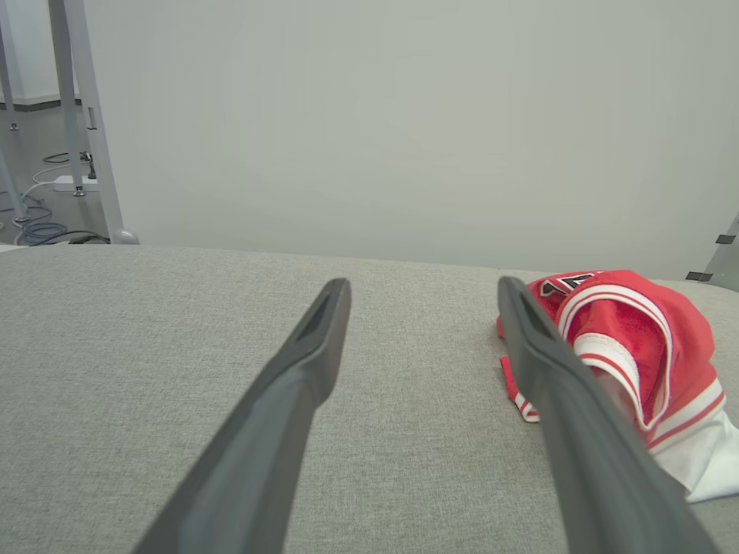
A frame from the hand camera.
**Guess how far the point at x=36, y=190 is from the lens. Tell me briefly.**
The point at x=36, y=190 is at a depth of 144.3 centimeters.

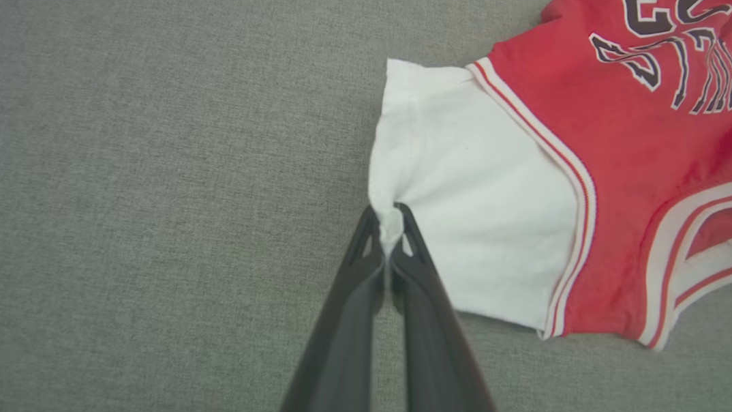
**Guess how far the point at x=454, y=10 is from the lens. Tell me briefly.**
The point at x=454, y=10 is at a depth of 23.8 centimeters.

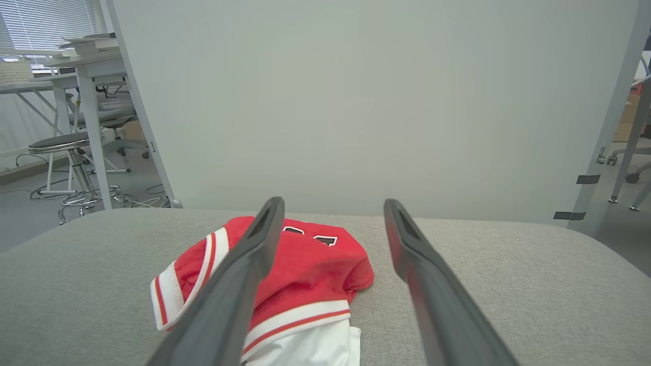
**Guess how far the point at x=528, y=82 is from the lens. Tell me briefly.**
The point at x=528, y=82 is at a depth of 48.8 centimeters.

